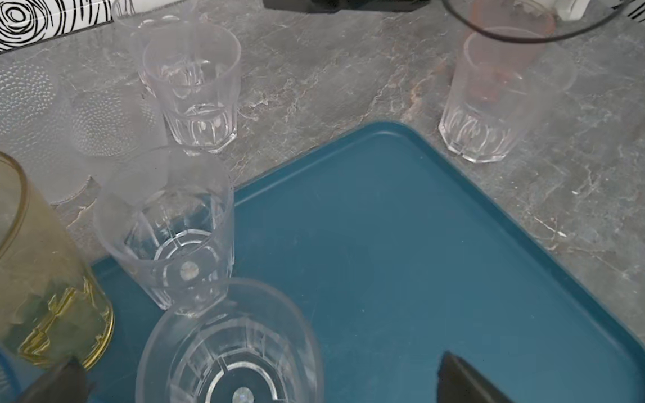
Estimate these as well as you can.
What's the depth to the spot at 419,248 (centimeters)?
approximately 32.4 cm
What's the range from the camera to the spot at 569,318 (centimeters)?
approximately 31.1 cm
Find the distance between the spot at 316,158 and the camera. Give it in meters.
approximately 0.357 m
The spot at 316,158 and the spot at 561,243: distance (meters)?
approximately 0.208 m
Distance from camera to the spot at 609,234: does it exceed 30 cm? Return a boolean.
true
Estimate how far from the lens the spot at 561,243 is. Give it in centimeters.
approximately 34.8 cm
